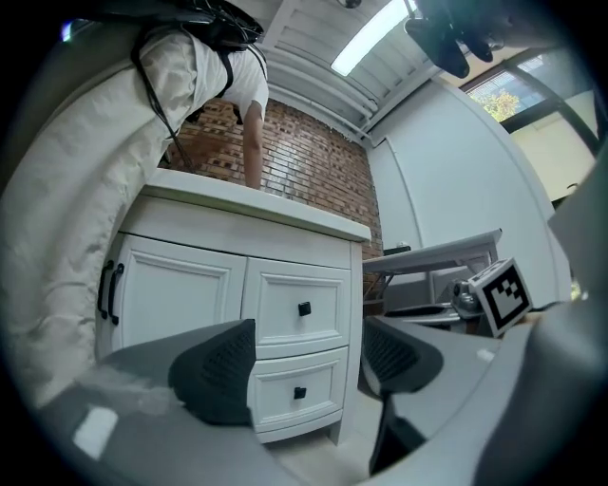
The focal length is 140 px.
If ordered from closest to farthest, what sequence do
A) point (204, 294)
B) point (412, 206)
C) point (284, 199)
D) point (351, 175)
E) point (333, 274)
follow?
point (204, 294)
point (284, 199)
point (333, 274)
point (412, 206)
point (351, 175)

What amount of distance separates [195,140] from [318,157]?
3.307ft

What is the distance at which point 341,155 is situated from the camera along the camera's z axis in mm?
1363

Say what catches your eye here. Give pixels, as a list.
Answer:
- black handle [111, 293]

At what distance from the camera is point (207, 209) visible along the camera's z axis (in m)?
0.287

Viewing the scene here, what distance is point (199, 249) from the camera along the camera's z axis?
0.263 m

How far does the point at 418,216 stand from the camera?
1.040 metres

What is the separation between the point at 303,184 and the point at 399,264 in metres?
0.824

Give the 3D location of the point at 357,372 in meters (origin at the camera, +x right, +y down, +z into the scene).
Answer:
(0.161, 0.407, 0.347)

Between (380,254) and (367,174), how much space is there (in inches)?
37.34

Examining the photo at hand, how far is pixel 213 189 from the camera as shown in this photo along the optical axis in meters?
0.266

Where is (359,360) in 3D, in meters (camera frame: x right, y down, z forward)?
(0.166, 0.367, 0.363)

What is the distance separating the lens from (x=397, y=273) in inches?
35.17

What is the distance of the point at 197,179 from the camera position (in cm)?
25.2

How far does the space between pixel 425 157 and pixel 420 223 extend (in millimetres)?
689

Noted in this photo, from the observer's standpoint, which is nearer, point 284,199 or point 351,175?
point 284,199

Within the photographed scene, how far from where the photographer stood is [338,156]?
133.5cm

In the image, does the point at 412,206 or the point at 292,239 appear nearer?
the point at 292,239
